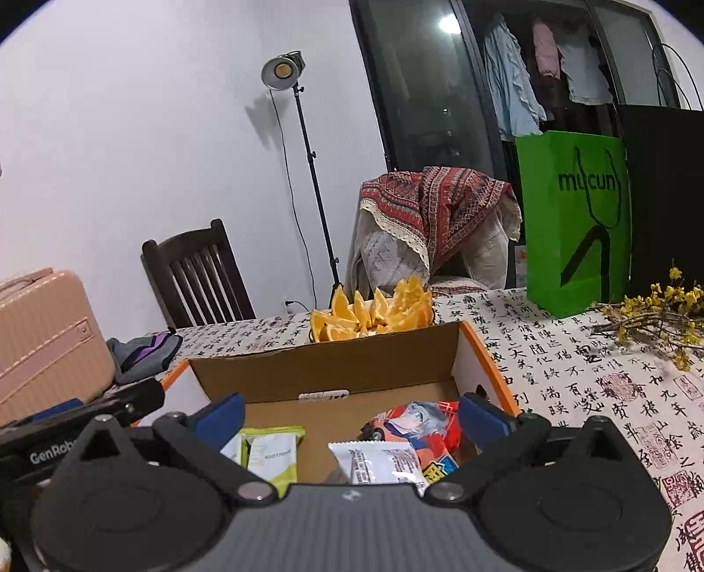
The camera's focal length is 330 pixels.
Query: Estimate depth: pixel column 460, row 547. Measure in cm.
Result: Approximately 4 cm
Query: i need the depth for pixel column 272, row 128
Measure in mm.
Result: Approximately 1581 mm
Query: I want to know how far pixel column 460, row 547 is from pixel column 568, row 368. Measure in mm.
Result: Approximately 352 mm
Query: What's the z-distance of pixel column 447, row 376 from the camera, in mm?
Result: Approximately 346 mm
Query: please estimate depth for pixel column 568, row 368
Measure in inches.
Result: Approximately 12 in
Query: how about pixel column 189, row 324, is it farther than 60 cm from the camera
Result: Yes
